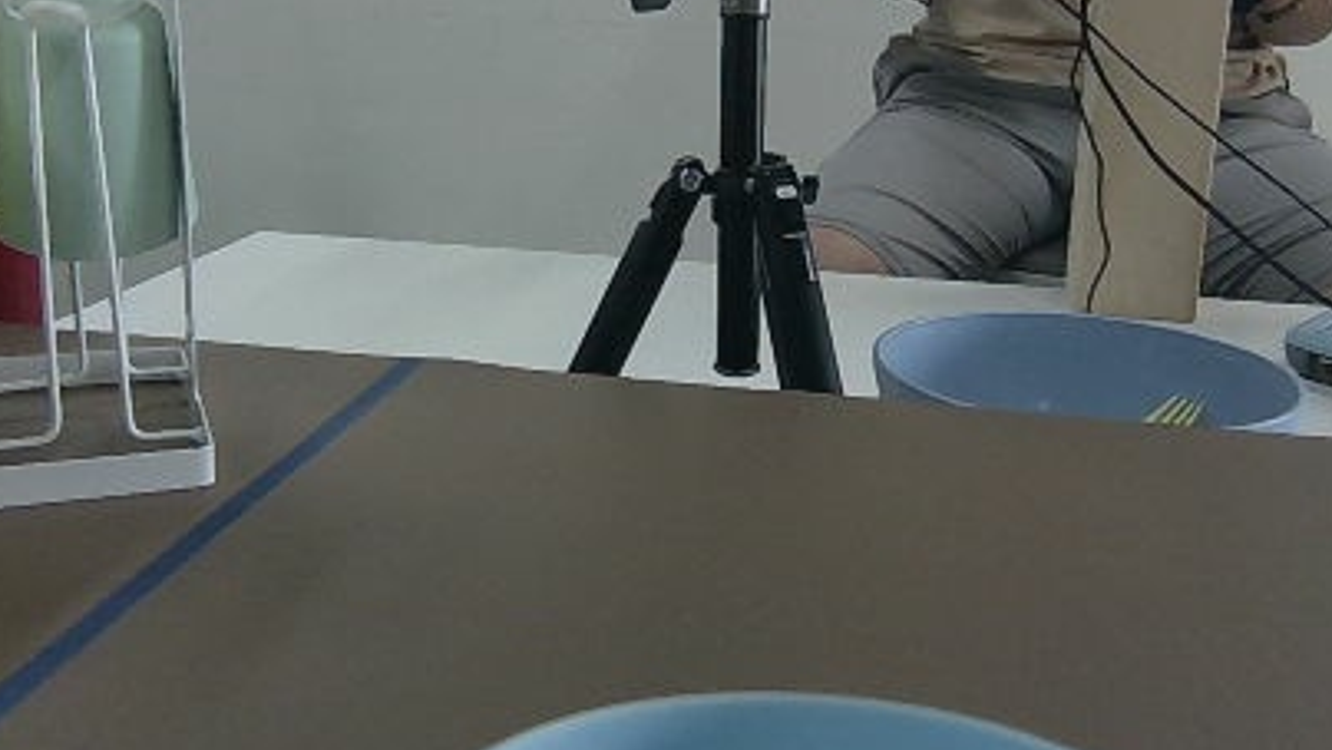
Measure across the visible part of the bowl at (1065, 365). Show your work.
Real size ≈ 19.7 cm
Edges: (874, 348), (1295, 383)
Apparent size = √((1295 − 874)² + (383 − 348)²) = 422 px
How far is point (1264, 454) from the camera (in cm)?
59.3
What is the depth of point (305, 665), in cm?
40.6
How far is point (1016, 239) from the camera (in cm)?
151.0
